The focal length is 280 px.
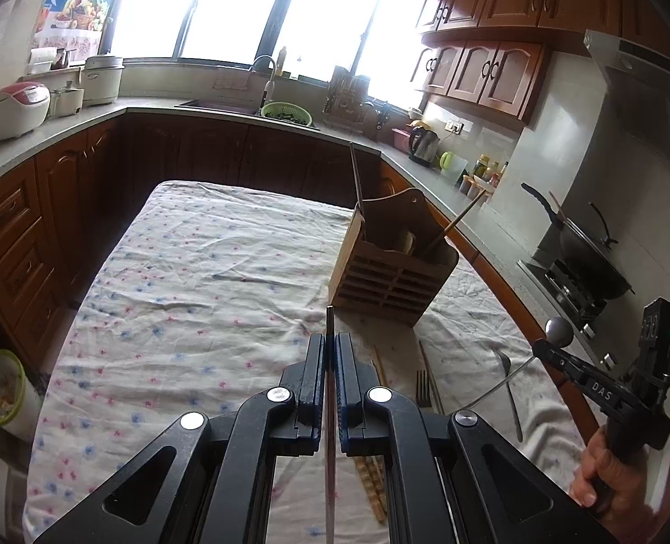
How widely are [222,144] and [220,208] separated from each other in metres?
0.965

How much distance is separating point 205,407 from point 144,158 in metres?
1.489

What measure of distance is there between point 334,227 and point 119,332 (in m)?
0.466

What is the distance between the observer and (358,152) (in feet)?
4.641

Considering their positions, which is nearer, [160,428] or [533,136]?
[160,428]

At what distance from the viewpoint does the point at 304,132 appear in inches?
51.23

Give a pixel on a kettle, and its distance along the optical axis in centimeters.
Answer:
(423, 141), 150.5 centimeters

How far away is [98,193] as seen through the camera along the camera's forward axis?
957mm

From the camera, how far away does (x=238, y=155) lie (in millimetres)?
1306

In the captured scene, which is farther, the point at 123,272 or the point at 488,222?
the point at 488,222

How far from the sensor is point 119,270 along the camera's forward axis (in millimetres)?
307

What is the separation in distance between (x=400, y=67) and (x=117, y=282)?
7.676ft

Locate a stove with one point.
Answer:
[558, 292]

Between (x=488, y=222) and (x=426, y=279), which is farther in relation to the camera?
(x=488, y=222)

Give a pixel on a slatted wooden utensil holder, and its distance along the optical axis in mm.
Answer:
[392, 275], 368 mm

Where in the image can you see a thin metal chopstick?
(330,426)

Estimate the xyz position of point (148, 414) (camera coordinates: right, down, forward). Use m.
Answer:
(-0.173, 0.134, 0.193)

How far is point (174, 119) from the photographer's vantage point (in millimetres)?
1084

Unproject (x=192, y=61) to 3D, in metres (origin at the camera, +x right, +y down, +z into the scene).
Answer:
(-1.022, -1.531, 1.404)

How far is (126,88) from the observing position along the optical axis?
125.1 cm

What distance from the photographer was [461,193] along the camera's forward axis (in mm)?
1291

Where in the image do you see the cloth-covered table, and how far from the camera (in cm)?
(194,290), 33.6 cm
